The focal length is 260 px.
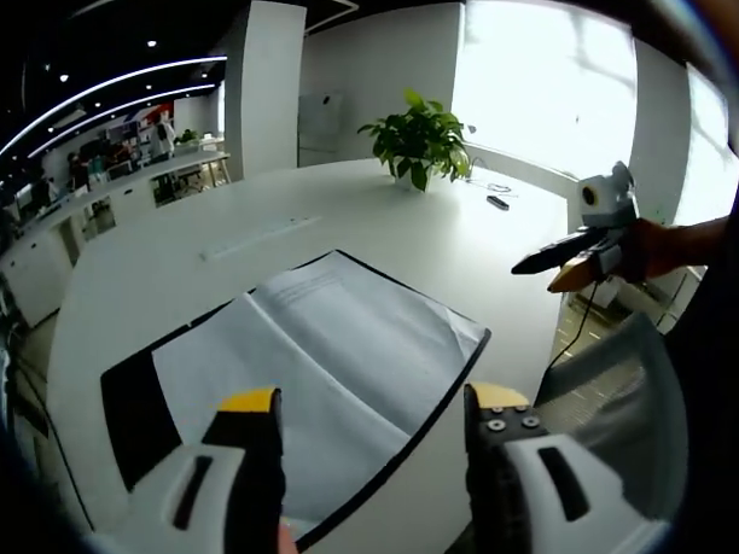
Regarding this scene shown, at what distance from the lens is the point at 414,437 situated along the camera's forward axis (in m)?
0.208

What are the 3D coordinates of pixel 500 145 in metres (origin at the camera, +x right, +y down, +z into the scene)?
(1.233, -1.235, 1.936)

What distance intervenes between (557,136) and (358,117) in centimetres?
226.0

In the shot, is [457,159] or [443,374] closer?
[443,374]

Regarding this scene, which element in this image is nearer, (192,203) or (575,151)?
(192,203)

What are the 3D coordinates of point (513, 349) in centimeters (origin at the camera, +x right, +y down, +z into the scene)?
(20.1, 10.2, 30.4)

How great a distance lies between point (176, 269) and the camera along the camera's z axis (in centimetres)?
40.6

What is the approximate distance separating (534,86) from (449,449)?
103.50 inches

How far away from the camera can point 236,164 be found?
2.432 meters

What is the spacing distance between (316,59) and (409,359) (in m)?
4.016

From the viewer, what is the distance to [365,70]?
2325mm

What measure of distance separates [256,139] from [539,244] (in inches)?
111.53

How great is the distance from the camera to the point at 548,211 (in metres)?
0.921

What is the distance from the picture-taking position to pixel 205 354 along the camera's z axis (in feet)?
0.859

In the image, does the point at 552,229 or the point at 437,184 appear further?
the point at 437,184

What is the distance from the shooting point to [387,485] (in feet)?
0.552

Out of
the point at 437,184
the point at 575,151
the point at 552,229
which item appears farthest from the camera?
the point at 575,151

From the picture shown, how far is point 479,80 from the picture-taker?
1.721 meters

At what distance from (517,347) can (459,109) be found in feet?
8.331

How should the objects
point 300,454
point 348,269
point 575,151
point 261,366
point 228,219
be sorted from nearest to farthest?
point 300,454
point 261,366
point 348,269
point 228,219
point 575,151

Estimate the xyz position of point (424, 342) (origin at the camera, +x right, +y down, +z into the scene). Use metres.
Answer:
(0.067, 0.080, 0.301)

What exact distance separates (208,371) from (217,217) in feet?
1.704

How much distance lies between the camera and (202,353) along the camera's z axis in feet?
0.862
